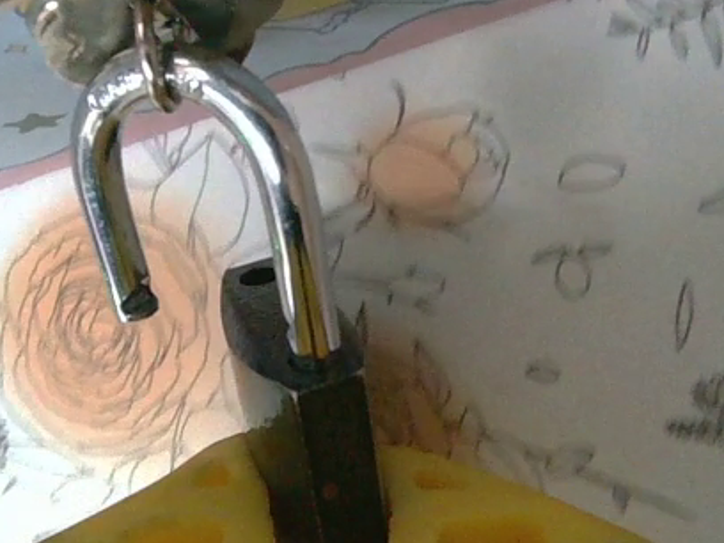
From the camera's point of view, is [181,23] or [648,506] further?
[648,506]

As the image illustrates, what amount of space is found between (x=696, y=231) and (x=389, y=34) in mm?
48

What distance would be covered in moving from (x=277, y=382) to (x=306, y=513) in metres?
0.017

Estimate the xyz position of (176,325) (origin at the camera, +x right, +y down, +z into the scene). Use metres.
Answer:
(-0.029, 0.008, 0.106)

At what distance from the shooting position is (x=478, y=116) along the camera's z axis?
9.6 centimetres

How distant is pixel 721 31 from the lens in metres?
0.091

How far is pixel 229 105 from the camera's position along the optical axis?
0.223 ft

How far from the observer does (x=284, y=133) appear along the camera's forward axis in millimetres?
70

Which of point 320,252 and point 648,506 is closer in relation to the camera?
point 320,252

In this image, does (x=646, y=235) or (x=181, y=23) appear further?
(x=646, y=235)

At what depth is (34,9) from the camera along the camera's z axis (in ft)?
0.211

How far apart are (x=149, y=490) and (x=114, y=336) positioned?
3.6 centimetres

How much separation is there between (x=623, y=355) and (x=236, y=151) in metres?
0.062

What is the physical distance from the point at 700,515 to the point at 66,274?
0.320 feet

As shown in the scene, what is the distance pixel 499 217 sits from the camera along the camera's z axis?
0.097 meters

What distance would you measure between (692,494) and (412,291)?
0.146ft

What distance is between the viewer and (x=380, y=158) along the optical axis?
0.325ft

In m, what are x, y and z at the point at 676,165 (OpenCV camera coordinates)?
(0.041, -0.014, 0.092)

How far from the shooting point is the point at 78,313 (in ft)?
0.357

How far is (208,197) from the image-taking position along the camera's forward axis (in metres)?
0.104

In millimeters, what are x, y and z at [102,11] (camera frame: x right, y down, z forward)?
(-26, -26, 65)
